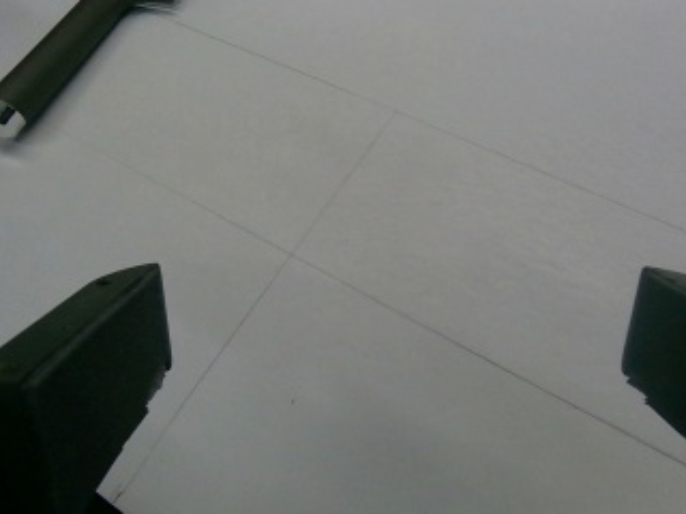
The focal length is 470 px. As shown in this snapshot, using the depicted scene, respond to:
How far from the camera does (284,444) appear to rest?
0.540 feet

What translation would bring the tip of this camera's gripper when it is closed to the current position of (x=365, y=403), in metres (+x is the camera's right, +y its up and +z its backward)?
(-0.002, -0.047, -0.058)

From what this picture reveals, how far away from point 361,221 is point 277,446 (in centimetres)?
9.7

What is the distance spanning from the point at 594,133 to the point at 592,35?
7.1 cm

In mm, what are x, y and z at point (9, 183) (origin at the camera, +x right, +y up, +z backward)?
(-157, 35, -221)

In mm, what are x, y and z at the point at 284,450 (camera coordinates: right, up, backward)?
(-21, -68, -164)

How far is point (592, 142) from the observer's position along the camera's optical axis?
0.22 meters

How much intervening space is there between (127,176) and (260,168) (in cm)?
6.3

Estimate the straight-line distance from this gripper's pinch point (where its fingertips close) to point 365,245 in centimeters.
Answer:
8.8

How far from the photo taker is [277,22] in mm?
265

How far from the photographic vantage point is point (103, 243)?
20.5cm

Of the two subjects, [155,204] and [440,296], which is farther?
[155,204]

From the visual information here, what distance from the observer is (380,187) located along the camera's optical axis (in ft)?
0.70

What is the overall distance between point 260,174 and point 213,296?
0.06 m

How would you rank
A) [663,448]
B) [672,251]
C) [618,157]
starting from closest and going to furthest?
[663,448] → [672,251] → [618,157]

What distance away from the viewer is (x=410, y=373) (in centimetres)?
17.4

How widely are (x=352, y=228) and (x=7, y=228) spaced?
0.508ft

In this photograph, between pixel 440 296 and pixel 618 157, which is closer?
pixel 440 296

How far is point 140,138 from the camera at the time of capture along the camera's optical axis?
23.0cm

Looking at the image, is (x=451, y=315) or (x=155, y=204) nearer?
(x=451, y=315)

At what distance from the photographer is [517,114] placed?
229mm

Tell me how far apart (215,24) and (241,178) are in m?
0.11

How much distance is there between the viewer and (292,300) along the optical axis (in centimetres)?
18.9

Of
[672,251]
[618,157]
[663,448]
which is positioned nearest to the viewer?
[663,448]

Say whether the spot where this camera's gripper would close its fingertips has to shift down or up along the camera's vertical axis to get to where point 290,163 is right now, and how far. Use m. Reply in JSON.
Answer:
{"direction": "up", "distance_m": 0.050}

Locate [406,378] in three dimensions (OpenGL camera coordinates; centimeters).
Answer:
(2.4, -4.5, -17.3)

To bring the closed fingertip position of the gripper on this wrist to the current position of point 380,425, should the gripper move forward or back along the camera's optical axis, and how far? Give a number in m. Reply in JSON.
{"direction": "forward", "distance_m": 0.054}
